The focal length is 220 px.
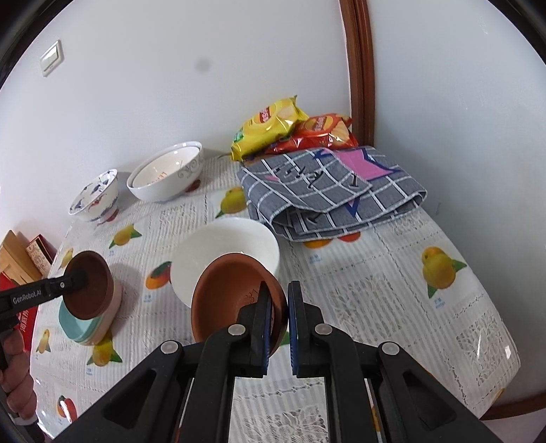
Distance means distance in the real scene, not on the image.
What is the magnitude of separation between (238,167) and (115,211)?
35.3 cm

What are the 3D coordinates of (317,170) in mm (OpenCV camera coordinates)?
(74, -86, 351)

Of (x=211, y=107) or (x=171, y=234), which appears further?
(x=211, y=107)

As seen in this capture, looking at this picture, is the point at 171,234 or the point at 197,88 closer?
the point at 171,234

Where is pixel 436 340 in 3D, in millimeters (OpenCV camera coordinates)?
(177, 127, 158)

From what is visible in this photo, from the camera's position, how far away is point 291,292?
0.104m

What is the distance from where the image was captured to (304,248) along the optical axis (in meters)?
0.284

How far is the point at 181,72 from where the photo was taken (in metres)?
0.405

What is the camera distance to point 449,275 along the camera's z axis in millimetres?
205

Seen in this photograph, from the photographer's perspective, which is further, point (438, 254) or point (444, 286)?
point (438, 254)

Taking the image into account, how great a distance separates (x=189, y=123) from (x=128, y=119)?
0.177 meters

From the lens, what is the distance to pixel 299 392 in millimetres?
158

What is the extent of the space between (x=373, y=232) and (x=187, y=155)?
1.482ft

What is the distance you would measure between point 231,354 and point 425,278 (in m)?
0.254

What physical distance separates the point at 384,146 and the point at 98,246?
2.515 feet

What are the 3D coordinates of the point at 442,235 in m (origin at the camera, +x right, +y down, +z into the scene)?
(0.251, 0.017, 0.250)

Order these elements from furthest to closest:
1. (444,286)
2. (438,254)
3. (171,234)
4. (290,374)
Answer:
(171,234) > (438,254) > (444,286) > (290,374)

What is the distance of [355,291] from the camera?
0.742 feet

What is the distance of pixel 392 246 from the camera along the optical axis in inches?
10.18

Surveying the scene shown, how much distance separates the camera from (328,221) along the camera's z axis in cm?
28.7

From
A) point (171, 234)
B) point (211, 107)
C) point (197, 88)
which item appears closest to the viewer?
point (171, 234)

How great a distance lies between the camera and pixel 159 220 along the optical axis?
14.99 inches

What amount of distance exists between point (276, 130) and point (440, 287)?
1.281 ft
